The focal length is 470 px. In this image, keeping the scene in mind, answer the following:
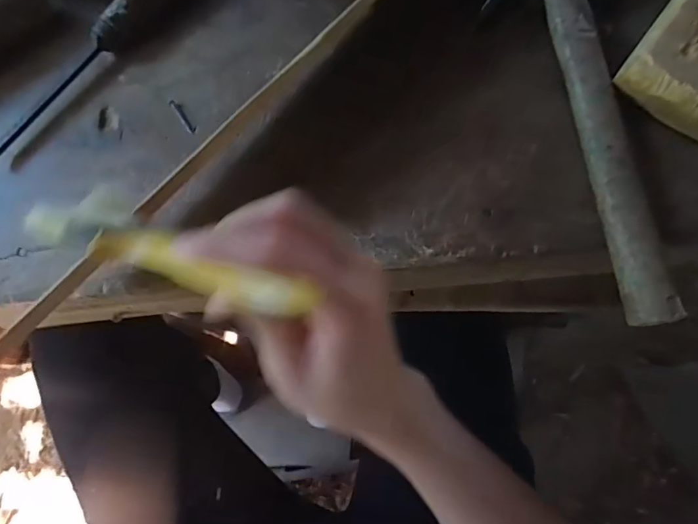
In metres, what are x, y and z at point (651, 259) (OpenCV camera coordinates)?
(0.193, -0.002, 0.295)

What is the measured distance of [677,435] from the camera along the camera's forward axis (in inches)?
37.76

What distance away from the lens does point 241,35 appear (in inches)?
14.95

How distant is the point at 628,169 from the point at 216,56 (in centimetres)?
31.8

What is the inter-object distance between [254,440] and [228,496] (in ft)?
1.552

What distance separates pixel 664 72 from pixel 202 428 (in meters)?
0.540

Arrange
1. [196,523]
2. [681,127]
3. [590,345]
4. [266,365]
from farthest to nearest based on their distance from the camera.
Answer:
[590,345]
[196,523]
[681,127]
[266,365]

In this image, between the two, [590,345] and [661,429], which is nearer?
[661,429]

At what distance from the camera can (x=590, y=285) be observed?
1.351 ft

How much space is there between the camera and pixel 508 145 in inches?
13.62

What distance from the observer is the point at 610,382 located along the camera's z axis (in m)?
1.017

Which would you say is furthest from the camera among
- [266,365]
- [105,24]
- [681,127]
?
[105,24]

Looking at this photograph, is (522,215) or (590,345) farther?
(590,345)

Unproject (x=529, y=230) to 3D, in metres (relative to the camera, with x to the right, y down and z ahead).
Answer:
(0.128, -0.023, 0.330)

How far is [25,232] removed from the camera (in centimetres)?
34.6

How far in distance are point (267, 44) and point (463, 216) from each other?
0.207 m

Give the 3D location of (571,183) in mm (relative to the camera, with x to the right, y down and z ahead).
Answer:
(161, -57, 337)

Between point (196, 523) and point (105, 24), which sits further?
point (196, 523)

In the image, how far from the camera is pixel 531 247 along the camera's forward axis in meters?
0.328

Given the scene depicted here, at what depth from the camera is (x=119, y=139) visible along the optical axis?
0.361m

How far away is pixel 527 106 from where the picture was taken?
1.152 ft

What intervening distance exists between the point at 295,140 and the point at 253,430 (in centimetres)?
75.2

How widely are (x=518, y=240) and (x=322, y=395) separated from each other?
0.187 metres
